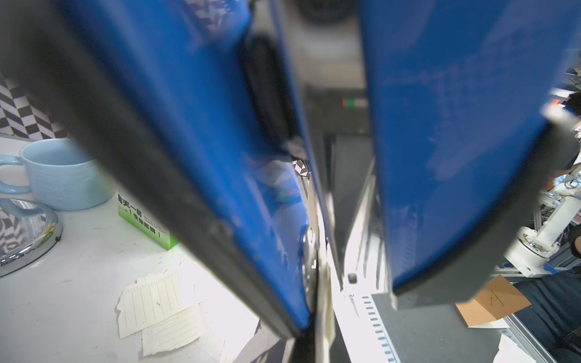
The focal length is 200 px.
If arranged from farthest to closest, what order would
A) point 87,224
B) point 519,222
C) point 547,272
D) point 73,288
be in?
point 547,272, point 87,224, point 73,288, point 519,222

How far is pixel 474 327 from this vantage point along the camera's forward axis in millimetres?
471

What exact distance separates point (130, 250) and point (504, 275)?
3.438 feet

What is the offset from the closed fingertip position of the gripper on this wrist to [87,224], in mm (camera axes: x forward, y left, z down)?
(272, 402, -2)

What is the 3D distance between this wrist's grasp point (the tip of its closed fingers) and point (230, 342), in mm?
281

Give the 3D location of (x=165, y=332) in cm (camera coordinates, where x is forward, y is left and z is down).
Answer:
(28.5, 20.3, 18.1)

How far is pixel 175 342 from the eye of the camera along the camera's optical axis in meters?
0.280

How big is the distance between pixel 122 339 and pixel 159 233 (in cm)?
15.6

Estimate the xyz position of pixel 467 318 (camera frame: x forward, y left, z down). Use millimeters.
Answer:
(477, -373, 272)

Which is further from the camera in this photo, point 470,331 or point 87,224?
point 470,331

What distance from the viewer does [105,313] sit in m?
0.281

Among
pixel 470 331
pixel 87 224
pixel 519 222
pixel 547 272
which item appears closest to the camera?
pixel 519 222

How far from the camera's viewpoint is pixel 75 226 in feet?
1.173

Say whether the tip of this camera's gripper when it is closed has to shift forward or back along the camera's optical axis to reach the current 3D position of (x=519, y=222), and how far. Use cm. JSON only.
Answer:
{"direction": "back", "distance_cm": 5.5}

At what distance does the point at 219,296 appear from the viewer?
34.4 cm

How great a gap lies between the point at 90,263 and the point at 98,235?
0.056 m

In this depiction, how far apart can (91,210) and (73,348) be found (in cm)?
24.4

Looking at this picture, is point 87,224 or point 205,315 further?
point 87,224

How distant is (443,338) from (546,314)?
0.471 meters

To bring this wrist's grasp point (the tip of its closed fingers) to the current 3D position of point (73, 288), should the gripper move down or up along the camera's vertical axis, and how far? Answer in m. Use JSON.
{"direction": "down", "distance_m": 0.075}

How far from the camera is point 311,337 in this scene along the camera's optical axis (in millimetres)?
70

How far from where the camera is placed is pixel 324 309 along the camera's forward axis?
0.244 feet

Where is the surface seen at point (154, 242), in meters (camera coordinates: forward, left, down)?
(0.381, 0.291, 0.084)

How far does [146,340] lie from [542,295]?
108.4cm

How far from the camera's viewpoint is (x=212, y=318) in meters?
0.317

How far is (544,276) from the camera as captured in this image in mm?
770

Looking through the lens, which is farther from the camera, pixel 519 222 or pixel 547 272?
pixel 547 272
